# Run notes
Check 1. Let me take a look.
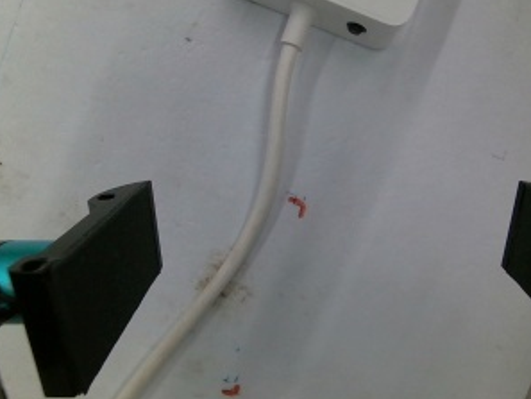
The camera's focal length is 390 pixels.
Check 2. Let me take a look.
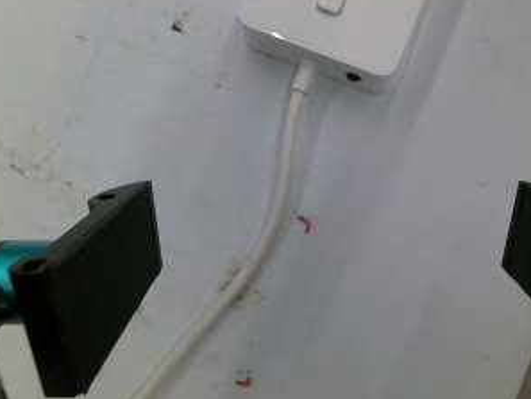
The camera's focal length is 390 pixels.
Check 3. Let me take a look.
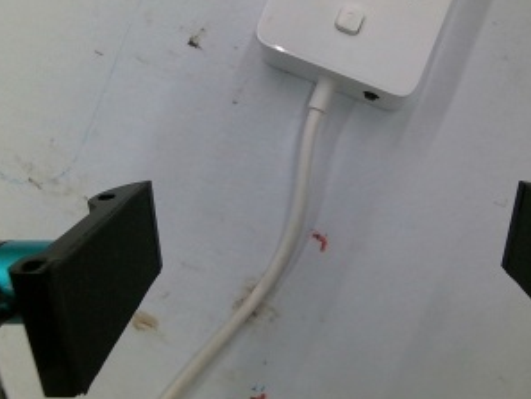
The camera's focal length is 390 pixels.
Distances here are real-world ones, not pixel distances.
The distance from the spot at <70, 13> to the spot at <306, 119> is 0.157 m.
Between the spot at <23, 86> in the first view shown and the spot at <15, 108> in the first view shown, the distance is 0.011 m.
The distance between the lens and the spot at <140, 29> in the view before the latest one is 0.233 m.
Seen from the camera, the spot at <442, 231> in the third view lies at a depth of 0.209 m.
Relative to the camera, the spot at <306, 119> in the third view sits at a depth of 0.220 m.
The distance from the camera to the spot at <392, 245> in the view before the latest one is 0.213 m.
